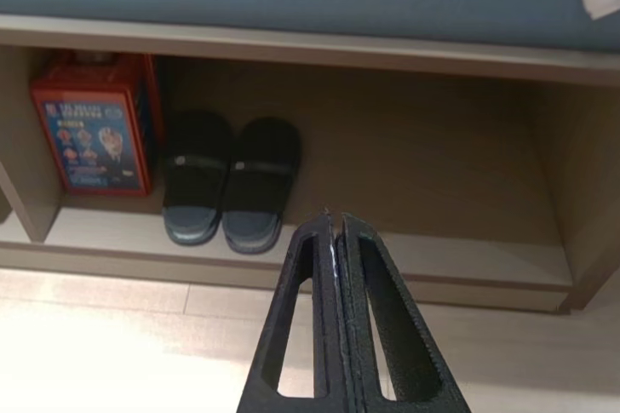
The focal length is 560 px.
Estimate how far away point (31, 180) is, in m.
0.77
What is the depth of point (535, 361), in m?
0.81
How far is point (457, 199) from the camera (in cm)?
88.5
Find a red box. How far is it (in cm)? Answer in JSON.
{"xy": [97, 100], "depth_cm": 74.4}
